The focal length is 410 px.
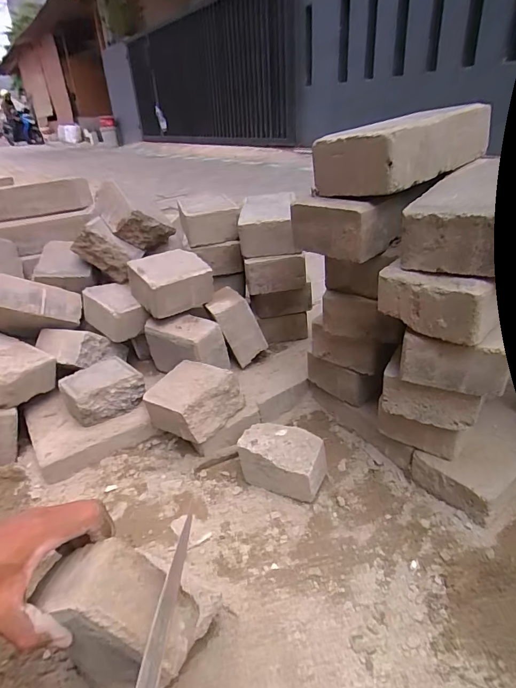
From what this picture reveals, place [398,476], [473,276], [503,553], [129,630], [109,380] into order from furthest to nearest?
1. [109,380]
2. [398,476]
3. [503,553]
4. [473,276]
5. [129,630]

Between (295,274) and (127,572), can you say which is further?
(295,274)

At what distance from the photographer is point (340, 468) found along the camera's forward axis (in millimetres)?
596

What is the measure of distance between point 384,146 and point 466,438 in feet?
1.264

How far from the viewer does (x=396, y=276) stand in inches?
16.37

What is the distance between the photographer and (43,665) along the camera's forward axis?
409mm

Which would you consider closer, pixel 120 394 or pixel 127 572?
pixel 127 572

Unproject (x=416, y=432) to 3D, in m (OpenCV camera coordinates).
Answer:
(0.205, 0.115, 0.527)

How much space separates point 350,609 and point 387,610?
38mm

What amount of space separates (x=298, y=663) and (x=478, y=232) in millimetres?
439

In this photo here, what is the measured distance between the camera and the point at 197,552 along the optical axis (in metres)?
0.506

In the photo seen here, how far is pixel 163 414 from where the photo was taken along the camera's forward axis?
60.0 cm

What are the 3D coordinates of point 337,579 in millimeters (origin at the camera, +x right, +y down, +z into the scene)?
(90, 269, 465)

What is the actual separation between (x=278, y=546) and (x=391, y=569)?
0.438 feet

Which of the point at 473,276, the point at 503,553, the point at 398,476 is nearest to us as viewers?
the point at 473,276

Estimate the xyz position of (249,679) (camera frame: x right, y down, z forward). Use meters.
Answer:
(-0.008, 0.319, 0.388)

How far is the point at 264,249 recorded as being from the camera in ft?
2.243

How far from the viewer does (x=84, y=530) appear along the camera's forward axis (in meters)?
0.317

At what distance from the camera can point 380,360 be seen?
1.839 feet

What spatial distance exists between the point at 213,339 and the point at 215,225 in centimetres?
23.0

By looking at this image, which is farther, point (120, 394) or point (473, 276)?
point (120, 394)

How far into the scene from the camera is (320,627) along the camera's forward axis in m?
0.424

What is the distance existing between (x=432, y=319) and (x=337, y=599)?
31.8cm
